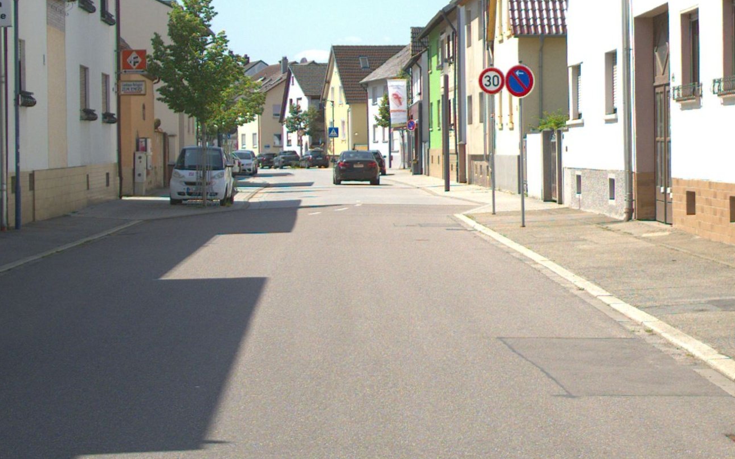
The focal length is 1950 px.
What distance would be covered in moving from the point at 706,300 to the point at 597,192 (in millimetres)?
24149

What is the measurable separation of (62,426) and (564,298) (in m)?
9.43

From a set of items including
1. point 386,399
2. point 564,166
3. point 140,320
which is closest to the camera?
point 386,399

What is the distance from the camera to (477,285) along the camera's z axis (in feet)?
70.2

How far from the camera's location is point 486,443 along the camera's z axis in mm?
10097

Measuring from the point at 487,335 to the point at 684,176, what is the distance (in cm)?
1813

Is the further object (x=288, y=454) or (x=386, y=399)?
(x=386, y=399)

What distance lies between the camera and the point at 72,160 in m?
43.3

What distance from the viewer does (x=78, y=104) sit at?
44.6 metres

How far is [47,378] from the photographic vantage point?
1318cm

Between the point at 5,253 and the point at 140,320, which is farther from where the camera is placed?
the point at 5,253

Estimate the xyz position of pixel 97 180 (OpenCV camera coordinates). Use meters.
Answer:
(-6.53, -1.18, 47.47)

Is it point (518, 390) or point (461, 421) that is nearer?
point (461, 421)

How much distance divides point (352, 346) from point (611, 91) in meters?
25.9

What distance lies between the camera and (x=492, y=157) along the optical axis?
74072mm

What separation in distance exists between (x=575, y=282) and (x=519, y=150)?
1665 inches

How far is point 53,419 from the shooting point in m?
11.2

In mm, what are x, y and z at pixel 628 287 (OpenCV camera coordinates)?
(2762, 612, 20572)

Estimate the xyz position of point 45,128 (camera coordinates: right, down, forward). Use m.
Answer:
(-6.47, -2.01, 39.41)

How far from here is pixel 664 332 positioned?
16187mm

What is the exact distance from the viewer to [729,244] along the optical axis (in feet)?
87.0

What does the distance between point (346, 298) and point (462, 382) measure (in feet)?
21.6

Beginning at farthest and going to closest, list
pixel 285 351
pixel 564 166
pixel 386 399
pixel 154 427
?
pixel 564 166 → pixel 285 351 → pixel 386 399 → pixel 154 427
